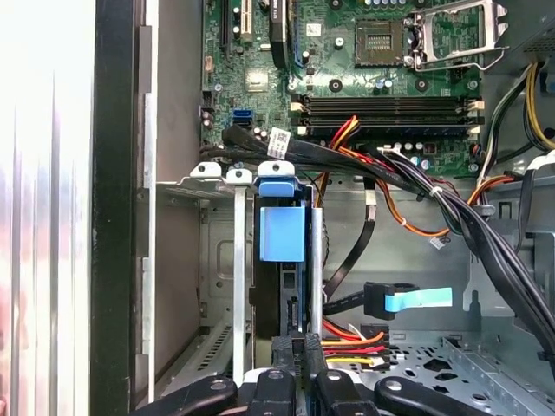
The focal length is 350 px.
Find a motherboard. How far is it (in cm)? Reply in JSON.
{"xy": [297, 67], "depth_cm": 30.6}
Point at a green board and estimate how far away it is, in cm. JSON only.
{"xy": [244, 80], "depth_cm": 30.9}
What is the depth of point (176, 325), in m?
0.245
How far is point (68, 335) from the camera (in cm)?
33.4
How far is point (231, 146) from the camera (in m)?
0.292
